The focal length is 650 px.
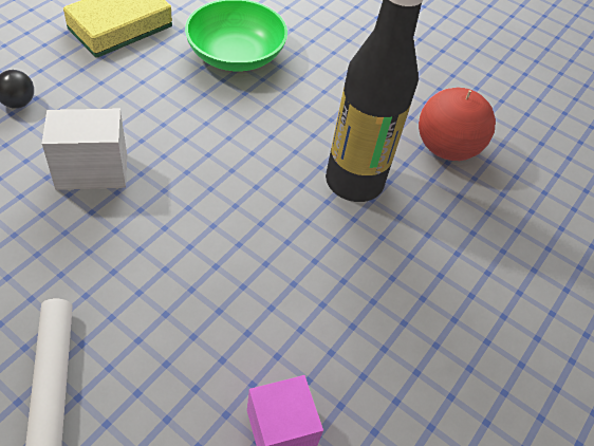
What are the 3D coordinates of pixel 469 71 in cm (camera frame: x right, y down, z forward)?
(20.4, -18.0, 78.1)

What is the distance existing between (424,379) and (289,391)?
0.413ft

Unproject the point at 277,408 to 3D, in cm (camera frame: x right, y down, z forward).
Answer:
(-1.4, 13.2, 46.8)

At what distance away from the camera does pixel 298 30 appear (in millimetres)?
797

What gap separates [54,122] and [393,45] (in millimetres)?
307

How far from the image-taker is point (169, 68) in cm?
73.3

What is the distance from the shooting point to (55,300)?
0.518 m

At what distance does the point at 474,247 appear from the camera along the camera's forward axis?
625mm

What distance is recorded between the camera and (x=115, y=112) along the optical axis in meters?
0.595

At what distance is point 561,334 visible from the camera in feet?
1.899

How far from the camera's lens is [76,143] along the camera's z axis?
1.864ft

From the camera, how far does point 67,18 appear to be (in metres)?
0.739

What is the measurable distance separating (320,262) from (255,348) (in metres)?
0.104

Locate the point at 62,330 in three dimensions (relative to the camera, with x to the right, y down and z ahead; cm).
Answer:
(-18.4, 8.4, 50.7)

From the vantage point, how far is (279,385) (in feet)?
1.570
